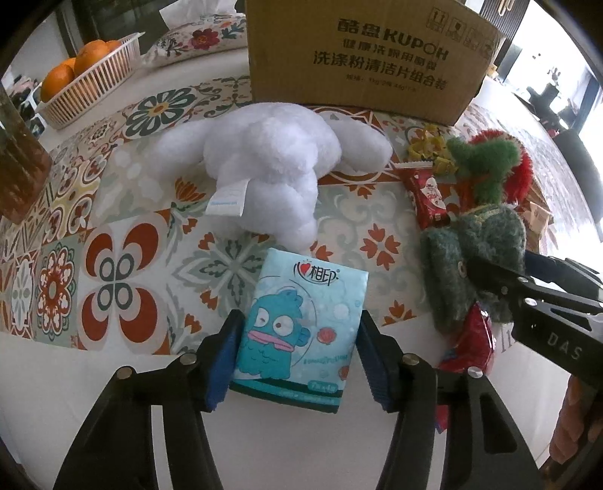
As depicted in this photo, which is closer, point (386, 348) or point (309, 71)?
point (386, 348)

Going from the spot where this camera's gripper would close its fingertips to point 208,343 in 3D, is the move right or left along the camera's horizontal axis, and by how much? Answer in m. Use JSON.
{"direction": "left", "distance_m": 0.037}

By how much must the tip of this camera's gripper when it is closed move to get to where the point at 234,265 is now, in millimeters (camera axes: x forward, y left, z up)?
(4, 38, 29)

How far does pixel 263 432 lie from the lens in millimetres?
103

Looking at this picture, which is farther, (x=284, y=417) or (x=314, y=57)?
(x=314, y=57)

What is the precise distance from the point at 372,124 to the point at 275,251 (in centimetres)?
16.7

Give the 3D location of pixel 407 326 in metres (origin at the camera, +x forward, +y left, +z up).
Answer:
(0.128, -0.068, -0.044)

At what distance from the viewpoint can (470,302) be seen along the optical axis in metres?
0.114

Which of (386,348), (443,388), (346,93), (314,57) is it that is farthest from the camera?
(346,93)

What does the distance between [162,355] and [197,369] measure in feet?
0.211

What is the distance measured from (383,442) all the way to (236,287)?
0.443ft

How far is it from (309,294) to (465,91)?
10.00 inches

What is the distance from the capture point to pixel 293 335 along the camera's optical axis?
3.81 inches

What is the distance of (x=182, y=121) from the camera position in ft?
0.587

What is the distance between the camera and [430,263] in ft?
0.424

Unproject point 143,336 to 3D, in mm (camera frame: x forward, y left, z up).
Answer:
(116, 98, -50)

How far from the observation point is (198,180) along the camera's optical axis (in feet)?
0.507

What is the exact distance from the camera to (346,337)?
0.098 m

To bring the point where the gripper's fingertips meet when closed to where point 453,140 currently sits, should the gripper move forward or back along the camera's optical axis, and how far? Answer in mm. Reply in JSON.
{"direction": "forward", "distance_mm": 23}

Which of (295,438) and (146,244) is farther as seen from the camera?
(146,244)

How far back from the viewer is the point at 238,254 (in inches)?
5.40

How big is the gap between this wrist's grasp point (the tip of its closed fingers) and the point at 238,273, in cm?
4.3

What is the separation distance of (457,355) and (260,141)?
0.159 m

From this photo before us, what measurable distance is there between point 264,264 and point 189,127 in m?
0.099

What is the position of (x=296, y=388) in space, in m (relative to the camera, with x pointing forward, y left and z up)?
(0.089, 0.001, -0.057)

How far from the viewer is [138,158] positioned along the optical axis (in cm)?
16.2

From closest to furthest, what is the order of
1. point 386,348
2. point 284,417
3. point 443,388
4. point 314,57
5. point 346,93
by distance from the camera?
point 443,388 < point 386,348 < point 284,417 < point 314,57 < point 346,93
